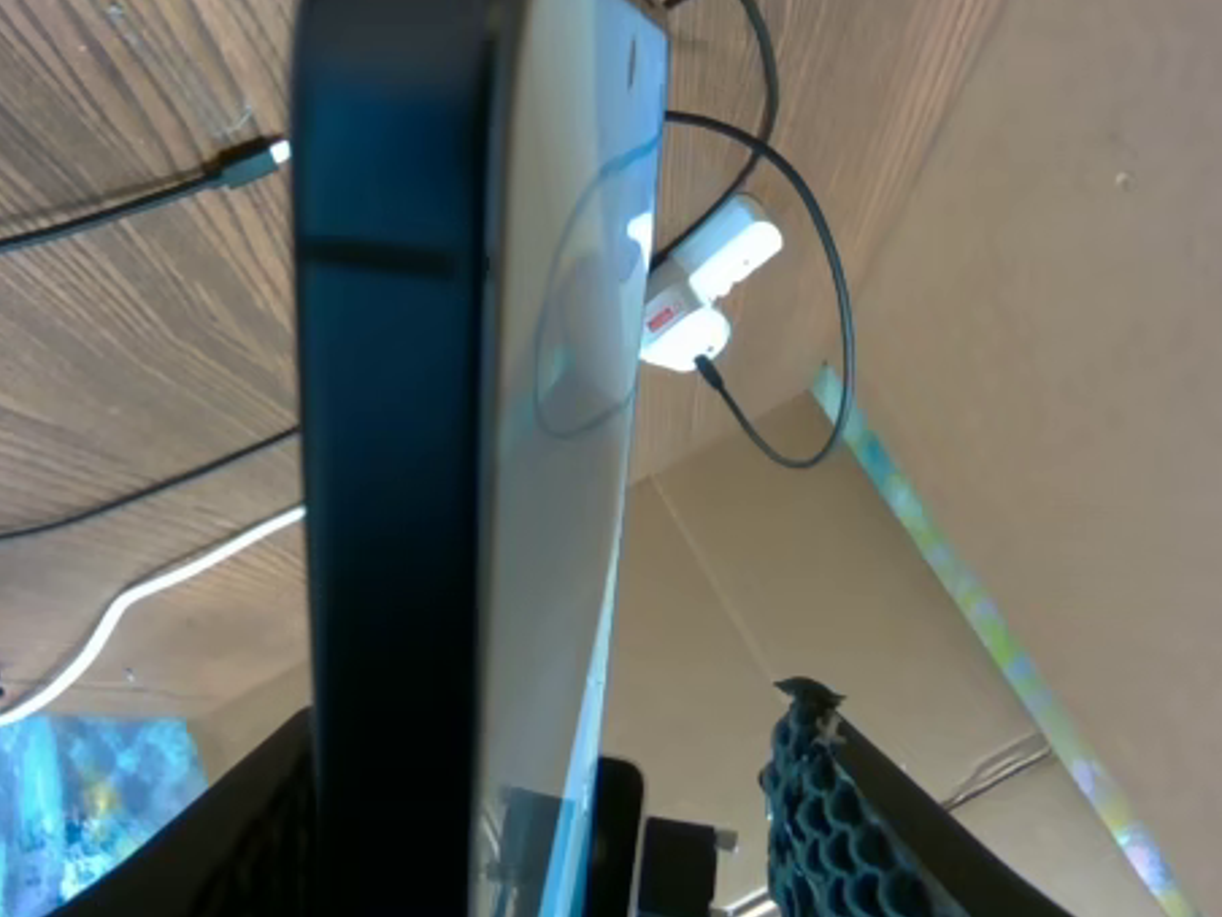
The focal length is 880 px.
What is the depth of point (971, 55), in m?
0.516
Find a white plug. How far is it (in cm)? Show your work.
Pixel: (734, 242)
Opposite edges: (659, 362), (749, 199)
Apparent size = √((749 − 659)² + (362 − 199)²) = 186 px
Physical size ≈ 11.0 cm
Distance = focal length × physical size ÷ apparent size = 880 × 11.0 ÷ 186 = 52.0 cm
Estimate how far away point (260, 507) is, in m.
0.585
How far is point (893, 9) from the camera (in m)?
0.437
